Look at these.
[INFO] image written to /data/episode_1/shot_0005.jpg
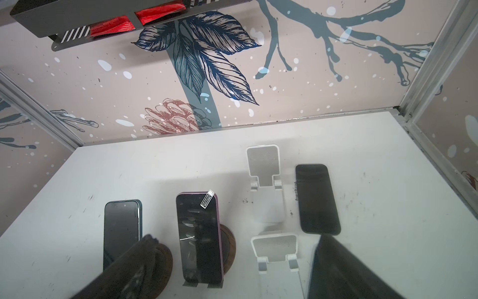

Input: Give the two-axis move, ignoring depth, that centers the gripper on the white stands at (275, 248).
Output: right by 5.8 centimeters, down by 15.2 centimeters
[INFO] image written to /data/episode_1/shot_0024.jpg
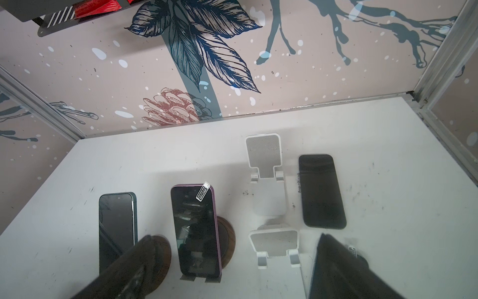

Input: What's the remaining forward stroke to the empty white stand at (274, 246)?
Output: 9.3 centimeters
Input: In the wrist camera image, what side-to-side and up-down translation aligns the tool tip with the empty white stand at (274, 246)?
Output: right by 5.4 centimeters, down by 14.1 centimeters
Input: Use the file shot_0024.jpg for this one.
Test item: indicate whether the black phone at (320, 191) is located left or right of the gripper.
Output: right
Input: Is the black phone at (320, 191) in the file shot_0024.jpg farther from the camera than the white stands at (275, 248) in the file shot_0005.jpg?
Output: yes
